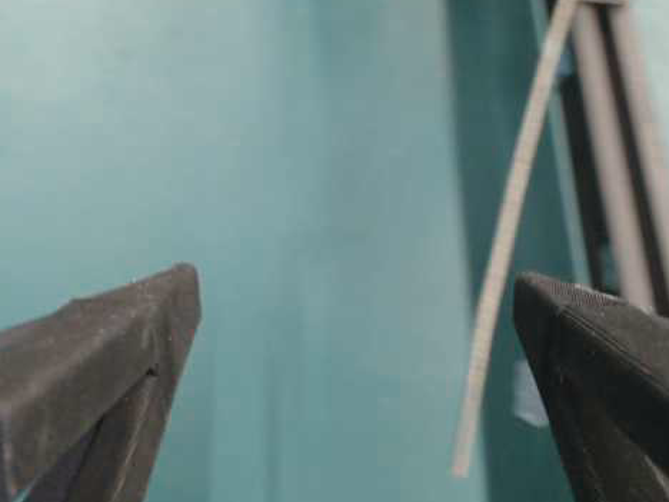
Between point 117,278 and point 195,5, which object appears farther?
point 195,5

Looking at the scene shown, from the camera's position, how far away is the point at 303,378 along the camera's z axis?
23.3 cm

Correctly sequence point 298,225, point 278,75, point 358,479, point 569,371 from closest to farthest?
point 569,371 → point 358,479 → point 298,225 → point 278,75

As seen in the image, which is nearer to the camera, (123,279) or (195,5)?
(123,279)

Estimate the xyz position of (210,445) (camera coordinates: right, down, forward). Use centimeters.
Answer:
(-3.0, 4.7, 22.1)

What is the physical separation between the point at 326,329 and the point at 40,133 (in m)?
0.099

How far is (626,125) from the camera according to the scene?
0.801ft

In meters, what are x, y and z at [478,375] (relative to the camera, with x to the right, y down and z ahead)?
(0.037, 0.032, 0.235)

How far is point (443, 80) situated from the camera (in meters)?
0.289

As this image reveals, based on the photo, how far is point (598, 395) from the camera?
0.121 m

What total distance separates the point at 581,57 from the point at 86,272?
14.7cm

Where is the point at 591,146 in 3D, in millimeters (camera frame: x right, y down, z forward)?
(68, -28, 241)

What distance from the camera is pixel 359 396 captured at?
233 mm

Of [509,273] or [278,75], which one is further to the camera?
[278,75]

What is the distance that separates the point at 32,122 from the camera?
259 millimetres

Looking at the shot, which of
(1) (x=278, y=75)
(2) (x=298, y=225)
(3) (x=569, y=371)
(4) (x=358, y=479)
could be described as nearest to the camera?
(3) (x=569, y=371)

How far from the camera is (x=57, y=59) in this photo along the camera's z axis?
10.65 inches

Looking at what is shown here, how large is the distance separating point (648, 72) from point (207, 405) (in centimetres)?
18.5

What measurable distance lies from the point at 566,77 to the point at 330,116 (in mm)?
70

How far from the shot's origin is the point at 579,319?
0.422ft

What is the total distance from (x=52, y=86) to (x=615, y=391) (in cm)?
20.3

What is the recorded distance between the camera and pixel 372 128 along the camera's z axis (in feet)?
0.903
